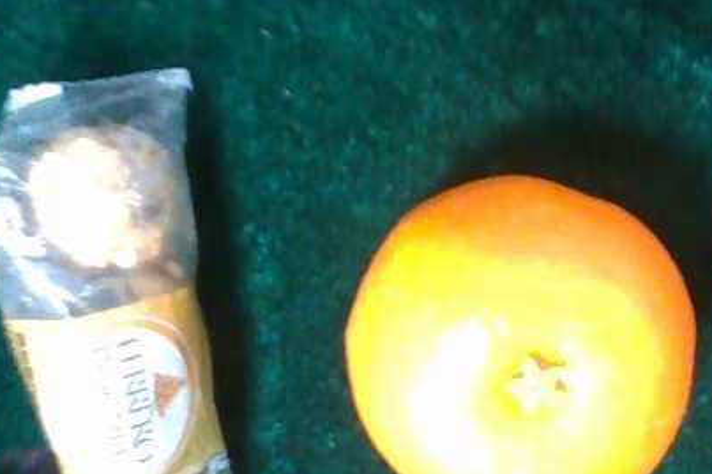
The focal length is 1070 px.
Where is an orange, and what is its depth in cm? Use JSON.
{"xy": [520, 329], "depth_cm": 20.3}
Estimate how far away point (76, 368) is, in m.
0.220
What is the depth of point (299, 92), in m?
0.242
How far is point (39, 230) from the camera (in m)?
0.215
